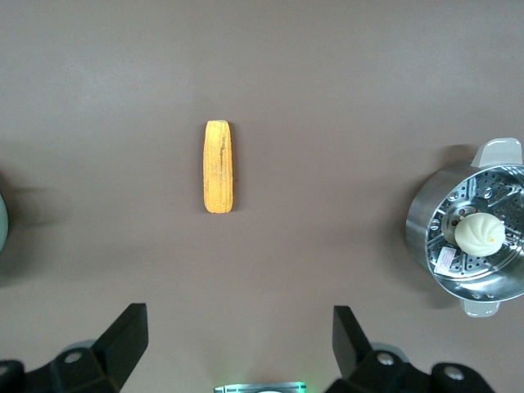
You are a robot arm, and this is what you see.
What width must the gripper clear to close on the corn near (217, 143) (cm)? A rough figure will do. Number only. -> 5
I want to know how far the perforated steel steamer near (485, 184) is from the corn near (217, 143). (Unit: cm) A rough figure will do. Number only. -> 48
